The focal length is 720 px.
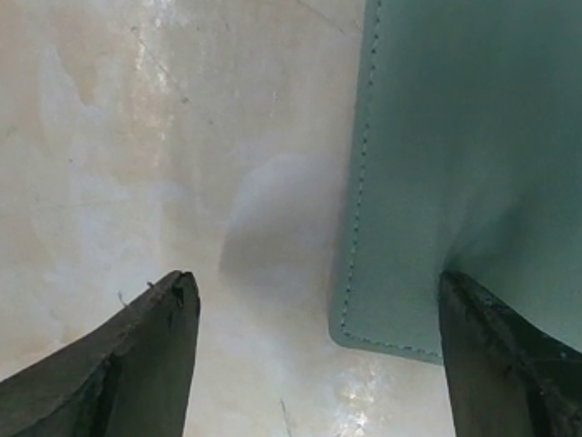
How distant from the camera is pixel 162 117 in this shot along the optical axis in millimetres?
150

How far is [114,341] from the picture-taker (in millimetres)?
106

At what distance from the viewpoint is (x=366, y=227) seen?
0.150 m

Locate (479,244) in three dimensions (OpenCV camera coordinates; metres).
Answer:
(0.038, 0.005, 0.146)

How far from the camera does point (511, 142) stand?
0.135 meters

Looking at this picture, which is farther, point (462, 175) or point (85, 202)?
point (85, 202)

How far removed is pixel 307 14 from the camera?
0.134 meters

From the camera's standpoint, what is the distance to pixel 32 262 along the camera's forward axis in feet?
0.575

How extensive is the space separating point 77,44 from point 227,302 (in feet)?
0.213

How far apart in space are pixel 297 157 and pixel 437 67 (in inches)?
1.32

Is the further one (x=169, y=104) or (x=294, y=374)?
(x=294, y=374)

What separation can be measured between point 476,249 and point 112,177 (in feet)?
0.261

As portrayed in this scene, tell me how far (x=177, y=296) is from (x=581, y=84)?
0.082 metres

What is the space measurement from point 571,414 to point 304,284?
0.087 metres

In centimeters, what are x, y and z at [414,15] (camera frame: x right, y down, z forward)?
(2.2, -3.7, 12.9)

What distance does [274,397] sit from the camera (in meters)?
0.176

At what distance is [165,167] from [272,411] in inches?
2.61

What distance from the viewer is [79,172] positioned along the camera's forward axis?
0.528 feet

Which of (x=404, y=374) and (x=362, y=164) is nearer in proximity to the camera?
(x=362, y=164)

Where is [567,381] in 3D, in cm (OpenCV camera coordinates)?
(3.5, 2.0, 8.9)

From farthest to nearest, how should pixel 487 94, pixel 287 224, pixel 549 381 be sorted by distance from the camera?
pixel 287 224 → pixel 487 94 → pixel 549 381

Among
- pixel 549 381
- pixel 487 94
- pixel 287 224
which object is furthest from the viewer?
pixel 287 224

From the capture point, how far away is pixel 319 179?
0.486ft
